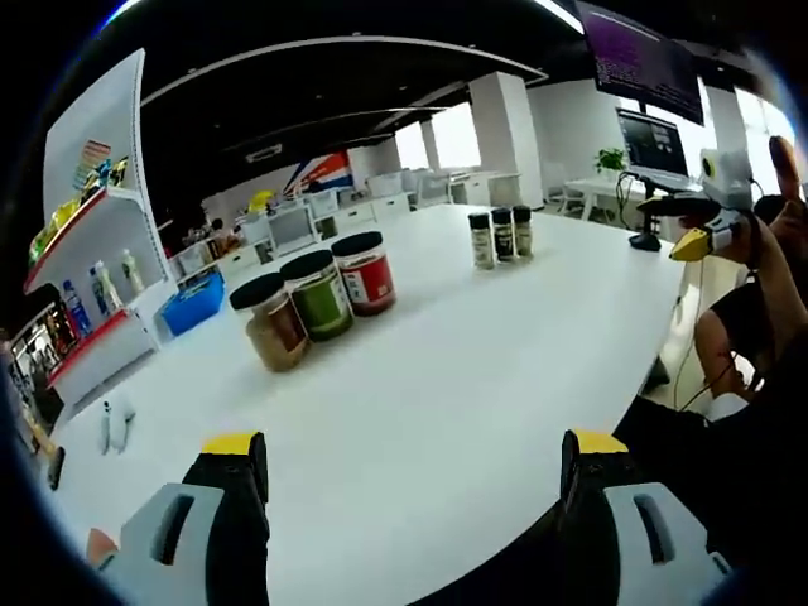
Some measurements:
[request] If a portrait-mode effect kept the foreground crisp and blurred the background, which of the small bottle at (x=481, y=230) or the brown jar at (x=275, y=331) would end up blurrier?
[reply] the small bottle
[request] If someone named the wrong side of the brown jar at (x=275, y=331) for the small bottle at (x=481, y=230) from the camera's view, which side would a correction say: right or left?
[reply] right
